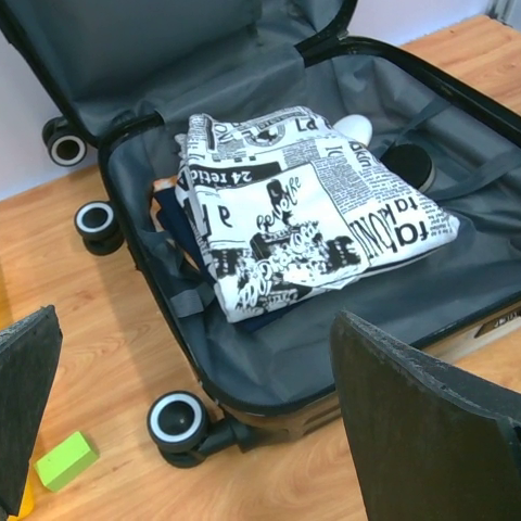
The folded newsprint-pattern cloth at <304, 217>, when compared with the green block at <65, 459> in the photo, sits on the right.
Toward the folded newsprint-pattern cloth at <304, 217>, the black wheel must move in the image in this vertical direction: up.
In order to be centred horizontally, the black wheel would have to be shifted to the right.
Sliding the folded newsprint-pattern cloth at <304, 217> over to the green block at <65, 459> would move it in the image in this vertical direction: down.
